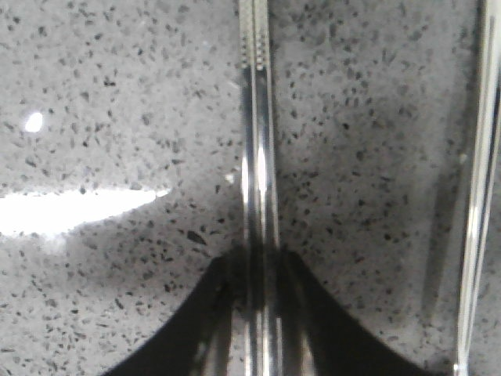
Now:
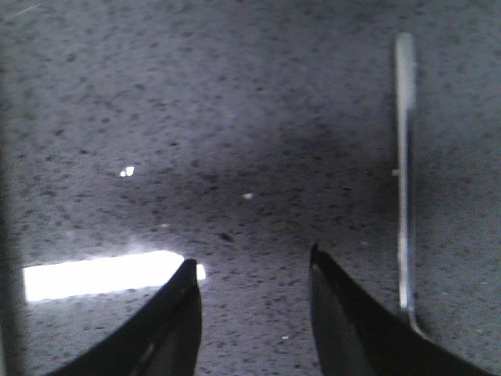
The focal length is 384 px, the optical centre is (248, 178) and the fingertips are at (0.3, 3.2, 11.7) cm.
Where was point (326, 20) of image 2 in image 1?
out of view
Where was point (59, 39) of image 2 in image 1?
out of view
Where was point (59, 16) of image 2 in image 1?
out of view
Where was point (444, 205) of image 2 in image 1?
out of view
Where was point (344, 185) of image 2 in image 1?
[383, 172]
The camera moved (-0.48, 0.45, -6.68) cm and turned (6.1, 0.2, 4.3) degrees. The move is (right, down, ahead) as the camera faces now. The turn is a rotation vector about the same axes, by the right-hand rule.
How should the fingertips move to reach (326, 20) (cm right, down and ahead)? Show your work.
In image 1: out of view, so can't triangulate
Depth by eye ≈ 18.3 cm
Right of the camera = (x - centre x) * depth / focal length = (326 - 248) * 18.3 / 384 = 3.7 cm
Down from the camera = (y - centre y) * depth / focal length = (20 - 178) * 18.3 / 384 = -7.5 cm
From the fingertips = (right, down, depth) - fingertips = (3.7, -7.5, 18.3) - (0.3, 3.2, 11.7) = (3.4, -10.7, 6.6) cm
If I closed now, would that point be between the fingertips? no
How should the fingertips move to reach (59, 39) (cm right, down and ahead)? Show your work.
In image 1: out of view, so can't triangulate
Depth by eye ≈ 17.6 cm
Right of the camera ≈ -8.5 cm
Down from the camera ≈ -6.3 cm
From the fingertips = (right, down, depth) - fingertips = (-8.5, -6.3, 17.6) - (0.3, 3.2, 11.7) = (-8.8, -9.5, 5.9) cm
If I closed now, would that point be between the fingertips? no
